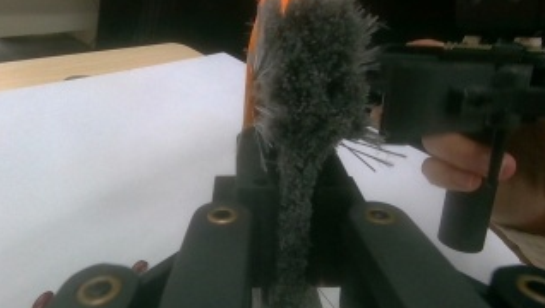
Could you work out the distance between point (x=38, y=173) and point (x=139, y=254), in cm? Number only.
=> 10.5
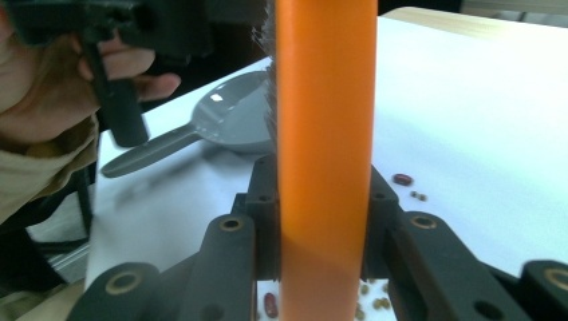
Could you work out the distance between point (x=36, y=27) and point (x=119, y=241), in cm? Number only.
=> 21.5
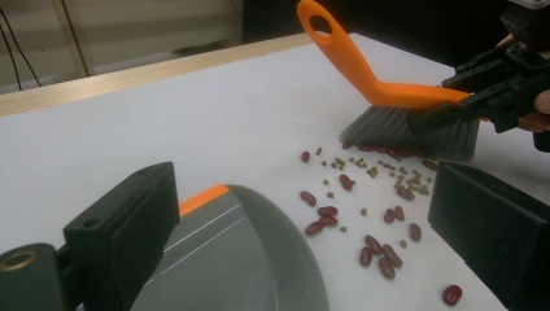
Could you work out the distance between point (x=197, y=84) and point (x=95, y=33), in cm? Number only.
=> 117.1
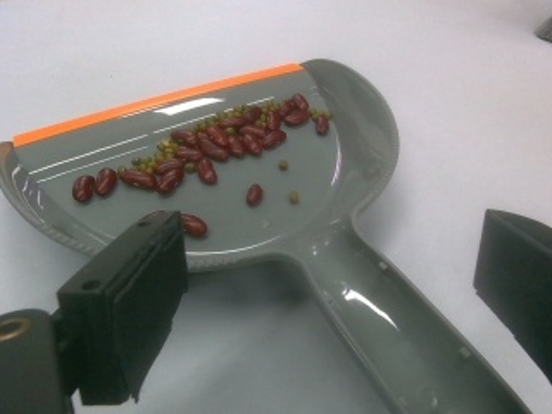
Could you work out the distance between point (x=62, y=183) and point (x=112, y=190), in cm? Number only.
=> 2.4
